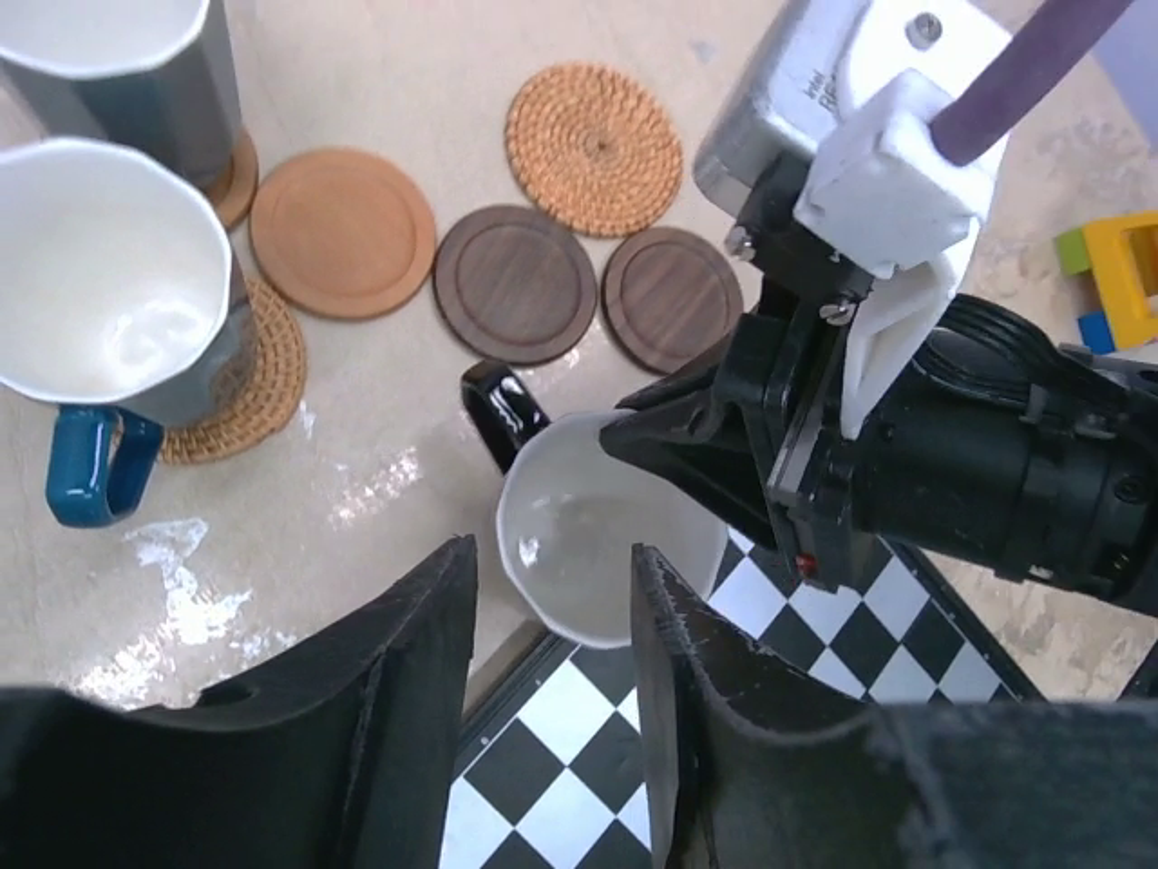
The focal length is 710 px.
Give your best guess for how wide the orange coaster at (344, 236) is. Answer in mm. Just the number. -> 89
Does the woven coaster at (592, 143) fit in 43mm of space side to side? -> No.
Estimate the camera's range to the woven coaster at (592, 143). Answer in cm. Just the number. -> 40.9
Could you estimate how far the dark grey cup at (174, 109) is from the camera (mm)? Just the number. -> 253
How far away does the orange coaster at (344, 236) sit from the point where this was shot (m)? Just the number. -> 0.354
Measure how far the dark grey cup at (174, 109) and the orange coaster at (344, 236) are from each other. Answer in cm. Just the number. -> 10.6
